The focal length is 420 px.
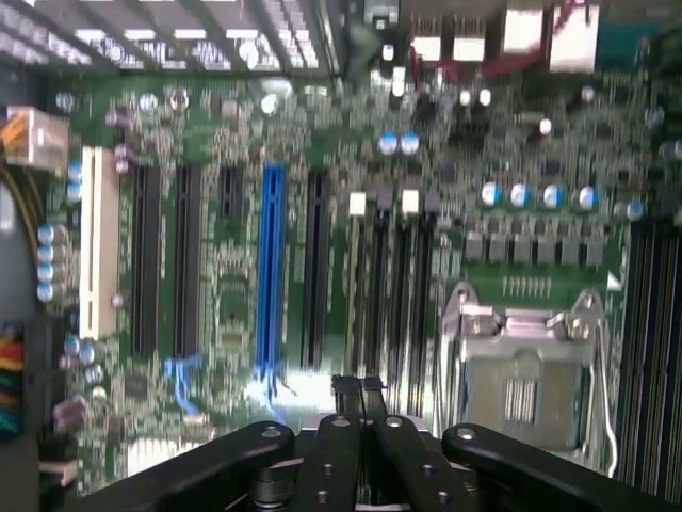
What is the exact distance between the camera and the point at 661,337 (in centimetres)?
18.5

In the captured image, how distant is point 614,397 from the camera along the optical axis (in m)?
0.188

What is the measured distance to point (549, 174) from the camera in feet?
0.613

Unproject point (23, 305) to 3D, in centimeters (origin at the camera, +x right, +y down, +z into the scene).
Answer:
(-15.2, 2.1, 19.9)

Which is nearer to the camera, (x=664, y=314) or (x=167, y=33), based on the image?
(x=167, y=33)

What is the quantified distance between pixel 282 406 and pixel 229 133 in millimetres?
132

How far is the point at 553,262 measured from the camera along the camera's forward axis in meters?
0.187

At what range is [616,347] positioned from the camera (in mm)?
188

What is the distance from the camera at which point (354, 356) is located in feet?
0.641

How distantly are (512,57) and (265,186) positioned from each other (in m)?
0.114

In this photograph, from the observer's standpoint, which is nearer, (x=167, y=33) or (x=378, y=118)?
(x=167, y=33)

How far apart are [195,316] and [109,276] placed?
0.144 ft

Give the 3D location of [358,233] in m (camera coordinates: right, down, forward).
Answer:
(0.008, -0.013, 0.189)

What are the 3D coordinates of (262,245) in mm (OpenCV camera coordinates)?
(-35, -7, 191)

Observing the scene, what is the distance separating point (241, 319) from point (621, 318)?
0.175m

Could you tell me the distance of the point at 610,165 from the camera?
0.609 feet

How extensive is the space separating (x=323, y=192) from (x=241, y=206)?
1.57 inches

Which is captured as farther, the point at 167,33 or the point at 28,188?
the point at 28,188

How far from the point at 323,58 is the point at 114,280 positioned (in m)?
0.140

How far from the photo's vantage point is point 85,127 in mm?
201

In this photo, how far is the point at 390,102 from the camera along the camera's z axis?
191 millimetres
